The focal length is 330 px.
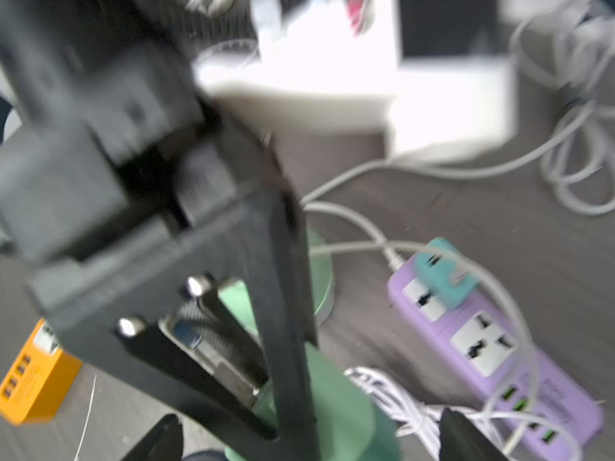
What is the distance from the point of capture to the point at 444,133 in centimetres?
8.6

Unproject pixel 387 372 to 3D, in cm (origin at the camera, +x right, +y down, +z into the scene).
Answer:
(6.8, 11.2, 27.8)

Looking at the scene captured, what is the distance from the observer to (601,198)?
28.3cm

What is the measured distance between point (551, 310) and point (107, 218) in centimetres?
31.4

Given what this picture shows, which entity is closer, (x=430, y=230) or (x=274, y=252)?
(x=274, y=252)

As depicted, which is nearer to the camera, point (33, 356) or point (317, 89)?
point (317, 89)

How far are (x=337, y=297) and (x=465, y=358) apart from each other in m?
0.117

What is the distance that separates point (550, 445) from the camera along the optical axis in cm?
20.8

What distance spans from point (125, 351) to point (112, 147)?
0.156 feet

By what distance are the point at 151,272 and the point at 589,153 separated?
0.377 meters

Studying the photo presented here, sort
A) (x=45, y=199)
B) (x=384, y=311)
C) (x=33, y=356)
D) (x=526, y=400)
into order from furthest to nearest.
(x=33, y=356), (x=384, y=311), (x=526, y=400), (x=45, y=199)

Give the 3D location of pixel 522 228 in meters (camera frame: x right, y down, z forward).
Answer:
(0.193, -0.002, 0.292)

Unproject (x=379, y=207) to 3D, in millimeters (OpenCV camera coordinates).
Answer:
(74, -21, 335)

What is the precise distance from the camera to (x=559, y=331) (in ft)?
0.841

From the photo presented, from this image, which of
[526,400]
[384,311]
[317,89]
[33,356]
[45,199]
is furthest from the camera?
[33,356]

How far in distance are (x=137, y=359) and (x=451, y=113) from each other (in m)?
0.100

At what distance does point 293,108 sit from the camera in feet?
0.317

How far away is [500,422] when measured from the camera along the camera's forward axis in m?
0.239

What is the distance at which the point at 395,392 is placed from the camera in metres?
0.255

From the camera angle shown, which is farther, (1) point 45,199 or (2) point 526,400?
(2) point 526,400

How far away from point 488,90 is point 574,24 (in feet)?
1.348

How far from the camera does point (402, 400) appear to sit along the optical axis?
25.1 cm

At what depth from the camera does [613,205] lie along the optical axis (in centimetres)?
27.6
